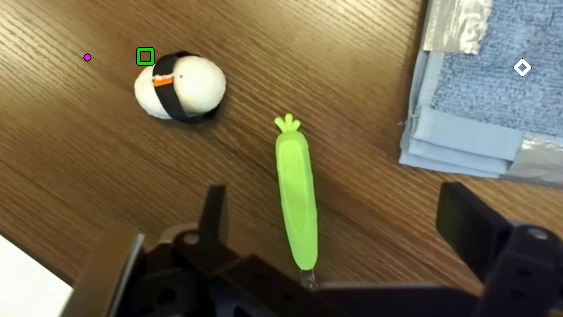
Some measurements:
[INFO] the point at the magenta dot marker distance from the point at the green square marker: 4.3 centimeters
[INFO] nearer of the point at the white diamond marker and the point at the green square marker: the point at the white diamond marker
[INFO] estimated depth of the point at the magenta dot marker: 26.6 centimeters
